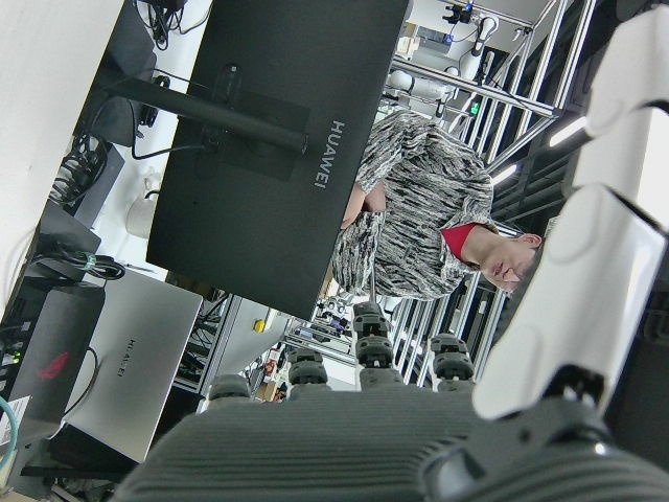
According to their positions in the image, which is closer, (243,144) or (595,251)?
(595,251)

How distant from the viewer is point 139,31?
0.766 metres

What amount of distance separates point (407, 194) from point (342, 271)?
12.85 inches

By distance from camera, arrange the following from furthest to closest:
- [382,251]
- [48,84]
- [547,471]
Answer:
[382,251], [48,84], [547,471]

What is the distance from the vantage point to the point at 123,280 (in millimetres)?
908

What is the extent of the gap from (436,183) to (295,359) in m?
1.334

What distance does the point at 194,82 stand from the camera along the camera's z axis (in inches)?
32.26

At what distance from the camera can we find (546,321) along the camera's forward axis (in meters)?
0.083

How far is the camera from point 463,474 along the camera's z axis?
0.077m

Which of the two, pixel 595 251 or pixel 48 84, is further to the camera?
pixel 48 84

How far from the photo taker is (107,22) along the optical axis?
0.607 meters

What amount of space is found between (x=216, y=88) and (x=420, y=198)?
0.831 metres

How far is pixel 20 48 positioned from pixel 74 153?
0.281m

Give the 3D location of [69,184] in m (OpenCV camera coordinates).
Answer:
(-0.416, -0.110, 0.756)

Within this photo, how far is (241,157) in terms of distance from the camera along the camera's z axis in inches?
31.37

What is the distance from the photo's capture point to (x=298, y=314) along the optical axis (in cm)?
79.0

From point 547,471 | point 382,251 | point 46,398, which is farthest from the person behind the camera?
point 382,251

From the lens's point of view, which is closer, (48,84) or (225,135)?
(48,84)

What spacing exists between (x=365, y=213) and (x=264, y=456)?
1440 mm

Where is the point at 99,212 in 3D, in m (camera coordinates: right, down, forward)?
(-0.419, -0.074, 0.859)

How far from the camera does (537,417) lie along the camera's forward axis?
0.246 feet

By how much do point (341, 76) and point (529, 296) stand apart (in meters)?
0.731

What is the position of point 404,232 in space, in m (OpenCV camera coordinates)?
(0.216, -0.070, 1.536)
